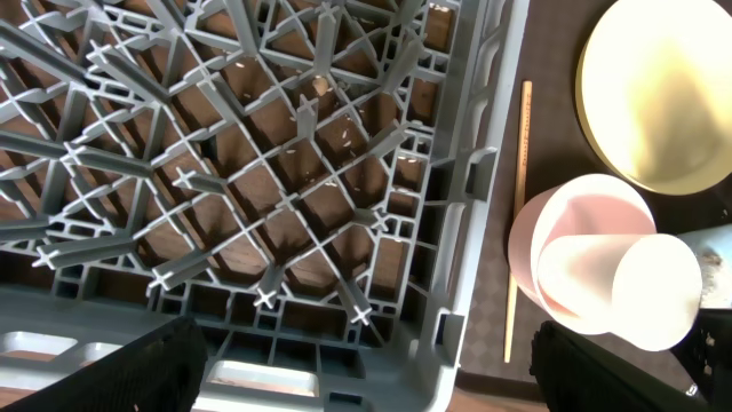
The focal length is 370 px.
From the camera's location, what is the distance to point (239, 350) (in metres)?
0.250

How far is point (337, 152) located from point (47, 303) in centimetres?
21.9

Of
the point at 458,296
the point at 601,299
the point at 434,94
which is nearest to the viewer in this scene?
the point at 458,296

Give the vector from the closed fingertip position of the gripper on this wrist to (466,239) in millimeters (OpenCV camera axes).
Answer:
(56, -15, 115)

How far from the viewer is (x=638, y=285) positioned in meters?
0.232

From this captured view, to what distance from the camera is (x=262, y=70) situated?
0.931ft

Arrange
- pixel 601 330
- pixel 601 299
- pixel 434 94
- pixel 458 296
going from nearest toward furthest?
pixel 458 296 < pixel 601 299 < pixel 601 330 < pixel 434 94

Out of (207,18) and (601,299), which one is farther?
(207,18)

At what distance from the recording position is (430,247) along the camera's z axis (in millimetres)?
260

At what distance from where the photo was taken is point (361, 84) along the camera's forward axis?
0.285 m

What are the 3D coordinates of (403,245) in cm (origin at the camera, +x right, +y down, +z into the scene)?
(2.7, 3.1, 29.7)

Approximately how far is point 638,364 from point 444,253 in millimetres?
252

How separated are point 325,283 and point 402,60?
172 millimetres

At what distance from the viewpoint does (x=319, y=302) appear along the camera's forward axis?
10.82 inches

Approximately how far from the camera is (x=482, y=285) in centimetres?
31.2

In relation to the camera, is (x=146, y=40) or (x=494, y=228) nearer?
(x=146, y=40)

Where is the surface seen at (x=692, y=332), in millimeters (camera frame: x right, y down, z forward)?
(239, 93, 272)

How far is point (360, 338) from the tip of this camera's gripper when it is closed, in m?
0.201

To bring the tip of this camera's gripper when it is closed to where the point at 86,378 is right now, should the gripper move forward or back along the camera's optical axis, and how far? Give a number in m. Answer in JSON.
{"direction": "back", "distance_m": 0.033}

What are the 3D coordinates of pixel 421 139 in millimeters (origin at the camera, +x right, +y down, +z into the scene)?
(41, -53, 291)

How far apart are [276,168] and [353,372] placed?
0.522 ft

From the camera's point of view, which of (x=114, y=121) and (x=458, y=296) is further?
(x=114, y=121)

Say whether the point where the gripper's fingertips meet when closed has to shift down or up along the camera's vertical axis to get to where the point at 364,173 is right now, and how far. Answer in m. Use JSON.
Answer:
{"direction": "up", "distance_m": 0.060}

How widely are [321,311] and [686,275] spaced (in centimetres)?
25.2

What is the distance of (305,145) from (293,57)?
0.065 metres

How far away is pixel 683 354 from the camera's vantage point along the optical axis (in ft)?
0.911

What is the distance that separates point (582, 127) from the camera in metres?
0.328
